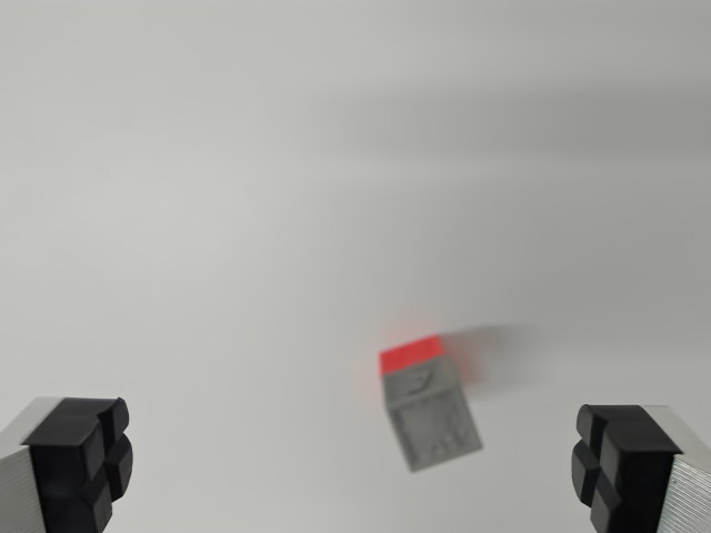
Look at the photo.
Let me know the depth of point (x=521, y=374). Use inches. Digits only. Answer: 19.4
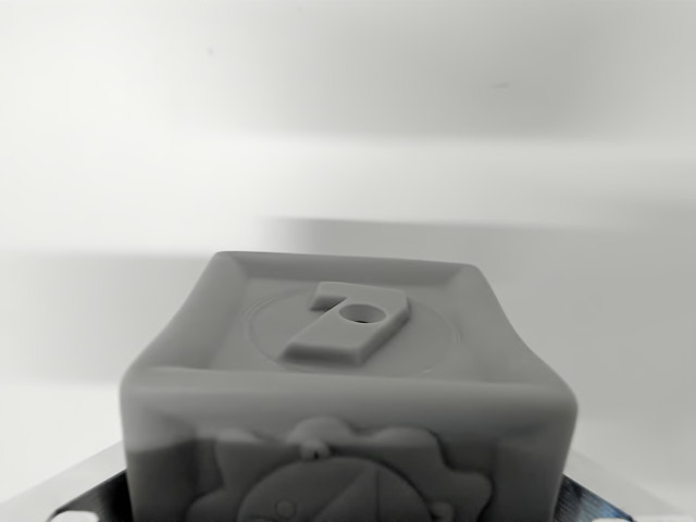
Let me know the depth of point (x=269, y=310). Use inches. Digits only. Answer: 3.6
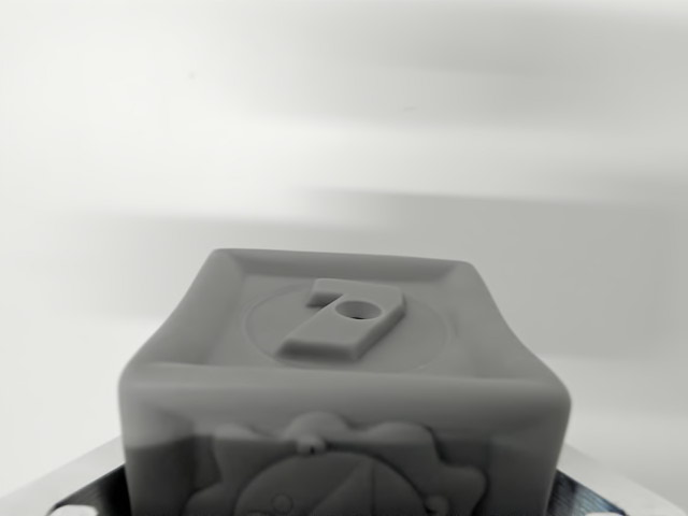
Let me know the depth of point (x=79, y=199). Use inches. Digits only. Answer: 7.3
